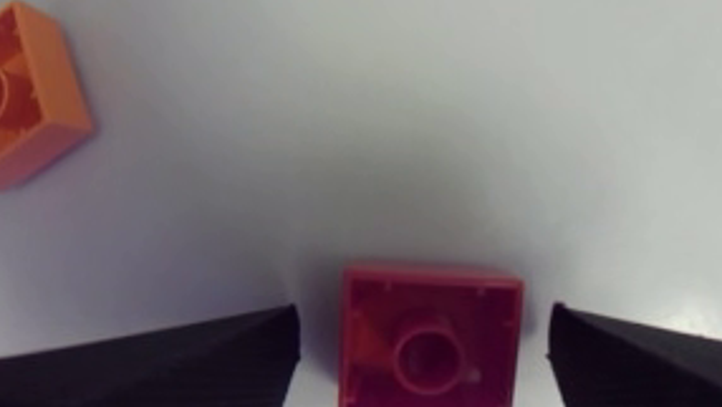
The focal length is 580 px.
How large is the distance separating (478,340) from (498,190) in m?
0.033

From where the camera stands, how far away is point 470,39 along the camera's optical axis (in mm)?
120

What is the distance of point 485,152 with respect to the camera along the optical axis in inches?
4.70

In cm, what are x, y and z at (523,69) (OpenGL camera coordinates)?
(3.5, 2.9, -11.9)

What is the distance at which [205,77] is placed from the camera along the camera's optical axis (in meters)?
0.124

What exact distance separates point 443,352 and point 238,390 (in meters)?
0.038

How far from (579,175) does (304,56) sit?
0.065 metres

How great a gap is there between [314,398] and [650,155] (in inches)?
3.64

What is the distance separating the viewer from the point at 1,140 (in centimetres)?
11.4

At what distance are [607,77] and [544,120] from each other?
0.060ft

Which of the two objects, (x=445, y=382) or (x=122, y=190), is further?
(x=122, y=190)

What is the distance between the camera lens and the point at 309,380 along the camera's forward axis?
0.123m

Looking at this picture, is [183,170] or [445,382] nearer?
[445,382]

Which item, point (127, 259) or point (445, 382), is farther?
point (127, 259)

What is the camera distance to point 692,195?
11.6cm

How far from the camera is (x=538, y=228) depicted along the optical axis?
4.67 inches

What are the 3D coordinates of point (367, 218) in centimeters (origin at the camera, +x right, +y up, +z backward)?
(0.1, -0.3, -12.2)

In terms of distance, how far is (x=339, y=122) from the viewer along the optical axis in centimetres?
12.2

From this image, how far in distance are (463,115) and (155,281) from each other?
7.9 centimetres

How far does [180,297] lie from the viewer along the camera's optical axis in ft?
0.411

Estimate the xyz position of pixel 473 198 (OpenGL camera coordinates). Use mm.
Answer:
(24, 1, -120)
